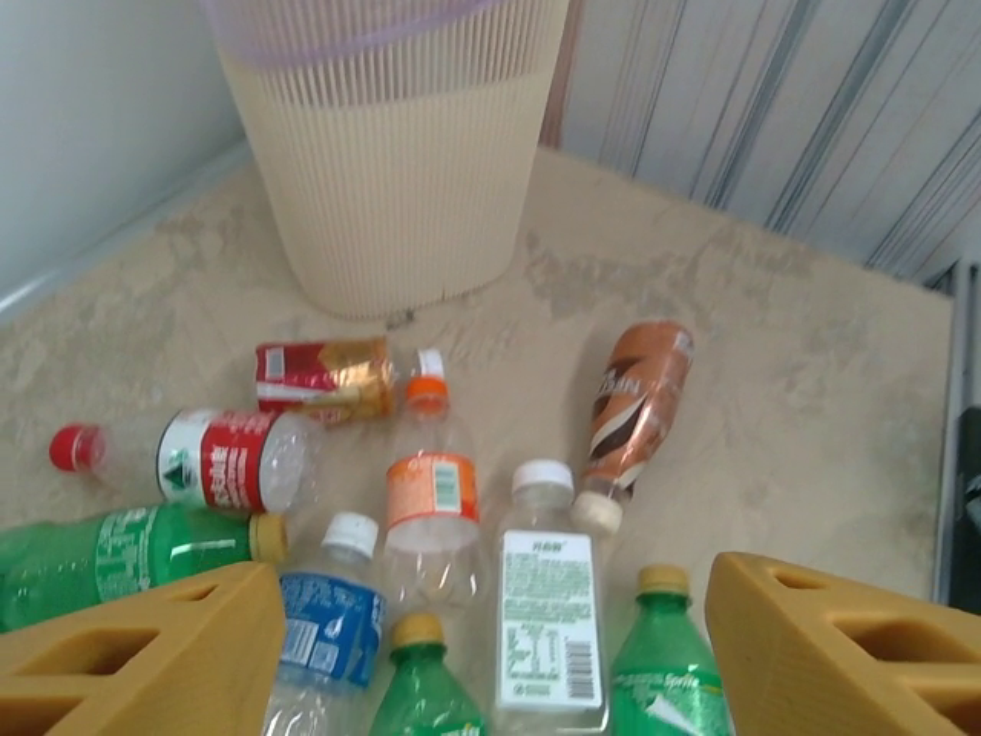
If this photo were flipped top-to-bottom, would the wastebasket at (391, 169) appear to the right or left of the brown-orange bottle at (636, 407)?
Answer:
left
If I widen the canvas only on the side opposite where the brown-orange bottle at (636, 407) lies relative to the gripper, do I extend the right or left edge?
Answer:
left
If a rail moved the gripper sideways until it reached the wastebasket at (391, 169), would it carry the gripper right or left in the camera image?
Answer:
left
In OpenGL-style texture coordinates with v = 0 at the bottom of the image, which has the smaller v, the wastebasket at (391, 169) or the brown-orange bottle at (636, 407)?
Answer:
the brown-orange bottle
